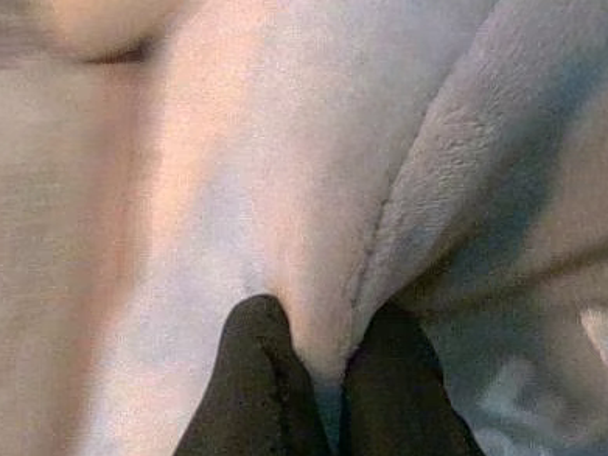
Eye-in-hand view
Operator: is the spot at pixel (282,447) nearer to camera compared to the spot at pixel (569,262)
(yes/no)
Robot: yes
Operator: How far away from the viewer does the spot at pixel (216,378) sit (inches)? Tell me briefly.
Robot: It's roughly 2.8 inches from the lens.
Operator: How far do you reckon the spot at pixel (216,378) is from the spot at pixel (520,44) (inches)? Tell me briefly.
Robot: That's roughly 2.0 inches.
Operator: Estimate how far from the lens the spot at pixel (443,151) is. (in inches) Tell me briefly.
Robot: Looks like 3.0 inches.
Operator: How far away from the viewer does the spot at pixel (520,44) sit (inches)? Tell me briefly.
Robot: 2.9 inches from the camera.
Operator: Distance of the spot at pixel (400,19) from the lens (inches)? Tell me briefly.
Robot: I'd estimate 2.9 inches.
